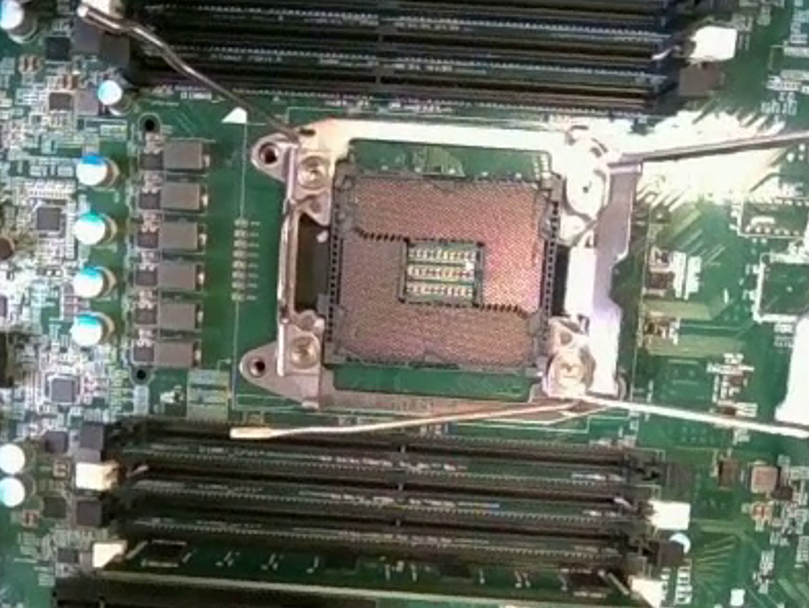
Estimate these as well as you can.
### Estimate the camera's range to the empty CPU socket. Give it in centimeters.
~21.3 cm.

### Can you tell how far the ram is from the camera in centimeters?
~21.4 cm.

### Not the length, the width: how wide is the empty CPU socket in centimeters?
~5.8 cm.

